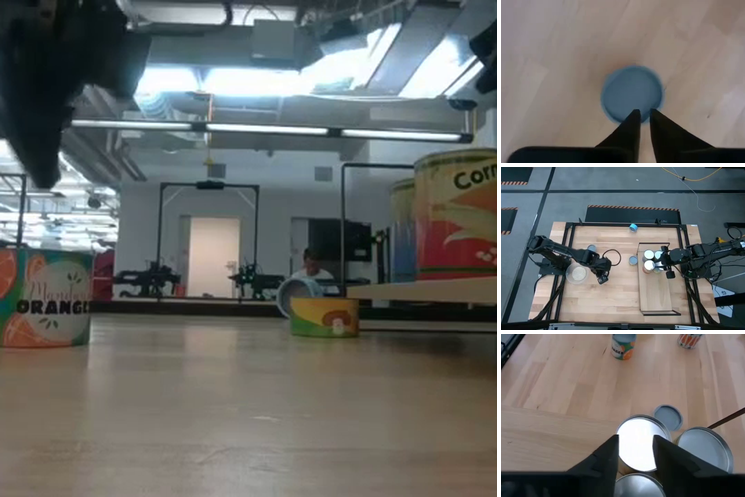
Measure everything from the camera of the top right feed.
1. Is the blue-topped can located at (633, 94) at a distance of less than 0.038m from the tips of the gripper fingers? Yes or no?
no
